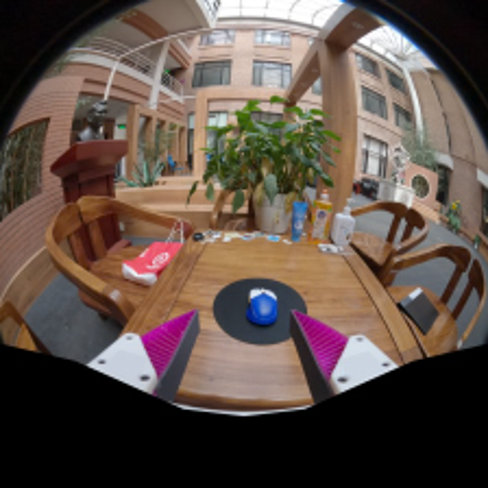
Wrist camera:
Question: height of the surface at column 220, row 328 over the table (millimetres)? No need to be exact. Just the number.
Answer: 0

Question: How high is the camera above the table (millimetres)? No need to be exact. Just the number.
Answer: 313

